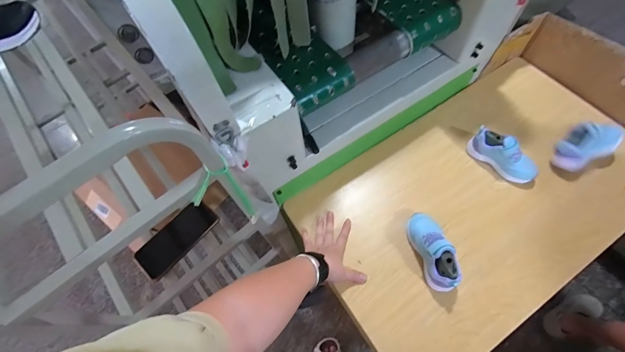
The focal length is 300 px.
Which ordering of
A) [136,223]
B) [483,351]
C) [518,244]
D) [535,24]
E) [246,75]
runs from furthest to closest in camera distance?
[535,24] → [518,244] → [483,351] → [246,75] → [136,223]

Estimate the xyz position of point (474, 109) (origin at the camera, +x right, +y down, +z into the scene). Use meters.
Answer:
(0.444, -0.183, 0.811)

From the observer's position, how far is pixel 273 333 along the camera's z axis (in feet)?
1.334

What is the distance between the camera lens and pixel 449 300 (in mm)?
595

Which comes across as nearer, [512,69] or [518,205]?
[518,205]

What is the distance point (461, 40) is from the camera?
2.155 ft

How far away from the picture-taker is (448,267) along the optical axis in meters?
0.551

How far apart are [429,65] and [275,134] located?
1.469ft

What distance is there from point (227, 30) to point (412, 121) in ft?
1.712

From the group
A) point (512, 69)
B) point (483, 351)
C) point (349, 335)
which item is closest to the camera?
point (483, 351)

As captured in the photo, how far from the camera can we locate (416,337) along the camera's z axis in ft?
1.898

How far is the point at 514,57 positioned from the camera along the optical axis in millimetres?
865

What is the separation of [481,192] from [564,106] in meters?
0.362

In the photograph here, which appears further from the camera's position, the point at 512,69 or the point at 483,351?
the point at 512,69

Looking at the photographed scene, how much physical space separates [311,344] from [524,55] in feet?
4.238

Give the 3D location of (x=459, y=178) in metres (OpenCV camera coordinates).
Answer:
(0.353, 0.006, 0.713)

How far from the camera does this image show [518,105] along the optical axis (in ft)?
2.630

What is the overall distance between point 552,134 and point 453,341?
1.850ft

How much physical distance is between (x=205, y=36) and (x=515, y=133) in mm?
760

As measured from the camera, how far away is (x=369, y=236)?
66.3cm

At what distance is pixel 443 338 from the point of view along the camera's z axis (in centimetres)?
56.9

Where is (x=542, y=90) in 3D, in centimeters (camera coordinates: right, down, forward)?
(63.7, -23.6, 82.0)

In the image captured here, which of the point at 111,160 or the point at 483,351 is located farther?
the point at 483,351
